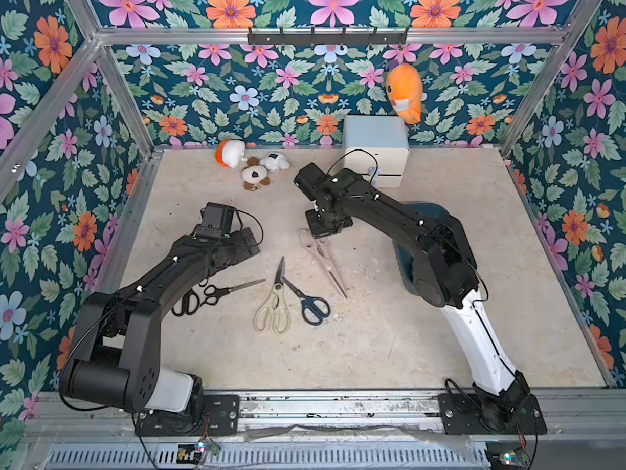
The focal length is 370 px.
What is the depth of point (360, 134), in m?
1.038
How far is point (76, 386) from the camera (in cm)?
43.5
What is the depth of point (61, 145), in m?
0.865
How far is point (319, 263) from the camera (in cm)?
94.1
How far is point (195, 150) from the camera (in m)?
1.239
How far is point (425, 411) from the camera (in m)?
0.761
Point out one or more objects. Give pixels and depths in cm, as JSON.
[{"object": "blue handled scissors", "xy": [314, 309], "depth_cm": 89.3}, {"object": "cream kitchen scissors", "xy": [274, 315], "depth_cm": 87.8}, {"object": "black scissors pointing right", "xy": [211, 293], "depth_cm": 91.4}]
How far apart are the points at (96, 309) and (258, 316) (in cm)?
47.9
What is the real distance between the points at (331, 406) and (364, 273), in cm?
30.7
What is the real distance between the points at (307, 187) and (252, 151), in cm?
46.3
